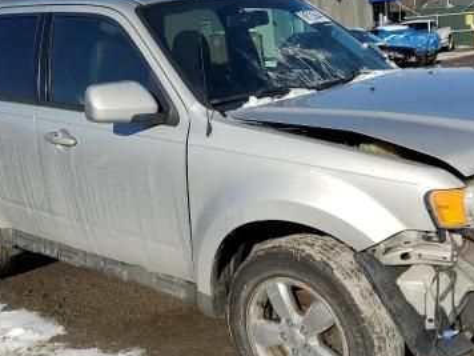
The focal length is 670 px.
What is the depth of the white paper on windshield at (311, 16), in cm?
434.8
